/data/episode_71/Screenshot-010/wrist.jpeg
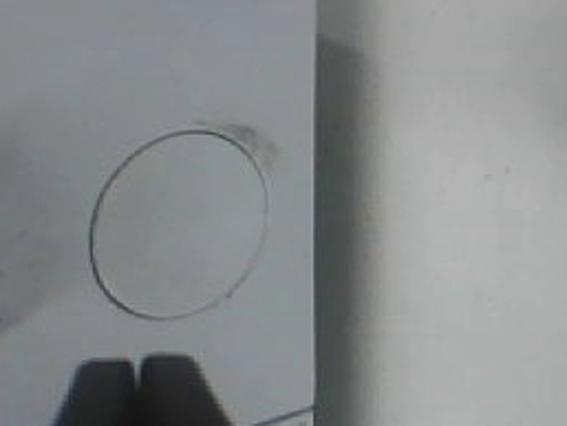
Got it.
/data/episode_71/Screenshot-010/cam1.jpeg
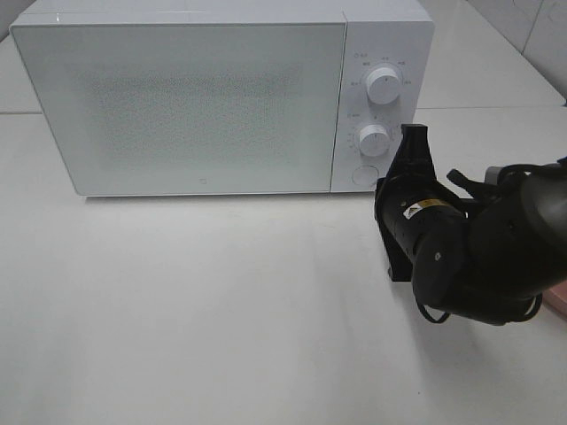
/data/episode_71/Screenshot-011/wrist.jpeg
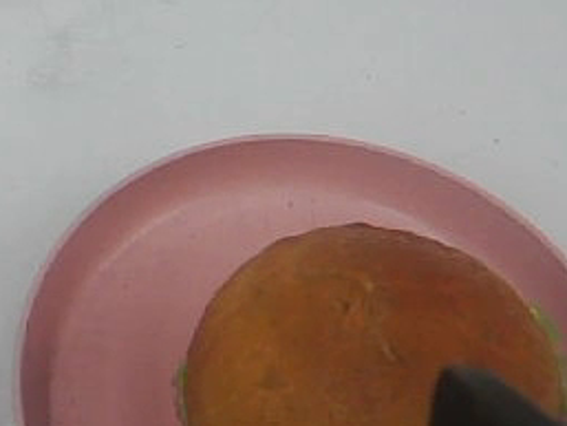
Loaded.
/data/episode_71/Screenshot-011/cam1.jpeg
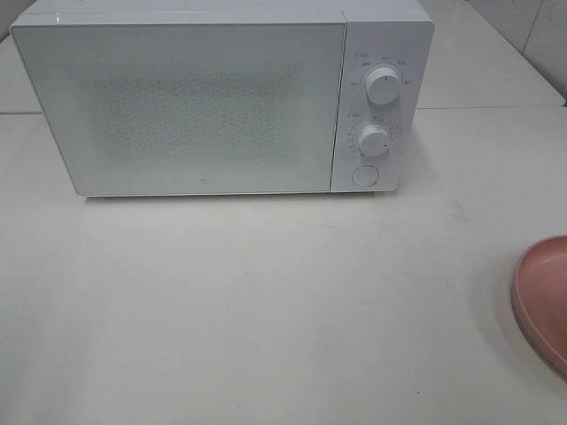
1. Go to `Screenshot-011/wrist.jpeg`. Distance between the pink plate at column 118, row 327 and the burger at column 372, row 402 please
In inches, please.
about 5.4 inches
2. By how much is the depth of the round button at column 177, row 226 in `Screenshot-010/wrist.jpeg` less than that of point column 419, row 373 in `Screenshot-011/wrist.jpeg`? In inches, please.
4.2 inches
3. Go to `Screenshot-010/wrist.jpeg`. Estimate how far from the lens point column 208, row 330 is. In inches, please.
about 8.0 inches
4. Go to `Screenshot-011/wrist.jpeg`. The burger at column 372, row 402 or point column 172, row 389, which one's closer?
the burger at column 372, row 402
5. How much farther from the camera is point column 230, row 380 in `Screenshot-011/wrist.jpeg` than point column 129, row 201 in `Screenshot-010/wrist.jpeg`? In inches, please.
4.9 inches
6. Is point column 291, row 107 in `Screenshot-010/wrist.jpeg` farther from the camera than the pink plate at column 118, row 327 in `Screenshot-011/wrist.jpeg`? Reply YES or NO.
NO
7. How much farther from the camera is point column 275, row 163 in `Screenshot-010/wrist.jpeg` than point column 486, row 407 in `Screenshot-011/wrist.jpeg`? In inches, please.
3.4 inches
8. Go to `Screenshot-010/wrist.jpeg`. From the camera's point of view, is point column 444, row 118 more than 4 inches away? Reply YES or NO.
YES
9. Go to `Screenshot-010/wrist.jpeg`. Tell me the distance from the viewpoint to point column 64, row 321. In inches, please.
about 7.4 inches
